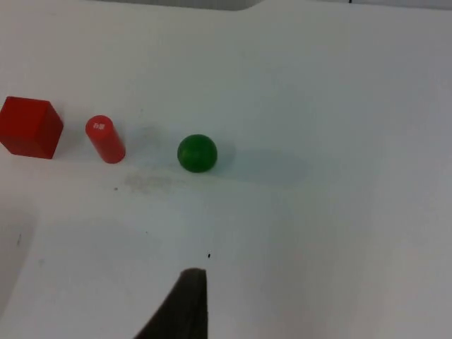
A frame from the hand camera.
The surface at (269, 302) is 0cm above the table.
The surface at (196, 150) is 4cm above the table.
